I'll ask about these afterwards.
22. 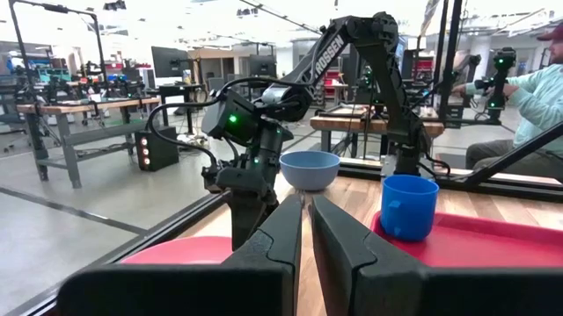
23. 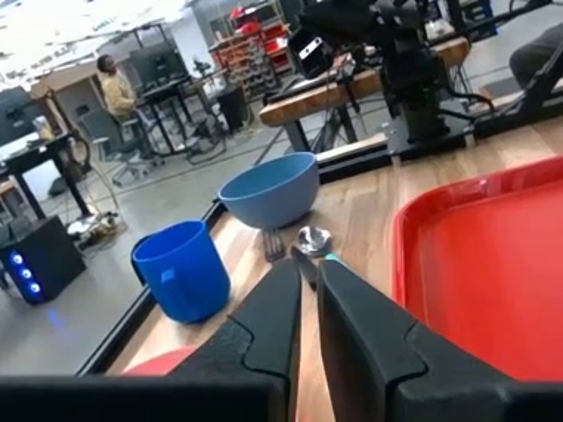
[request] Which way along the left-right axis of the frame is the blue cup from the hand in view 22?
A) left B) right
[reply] B)
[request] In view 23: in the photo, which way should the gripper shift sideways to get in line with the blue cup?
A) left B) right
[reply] A)
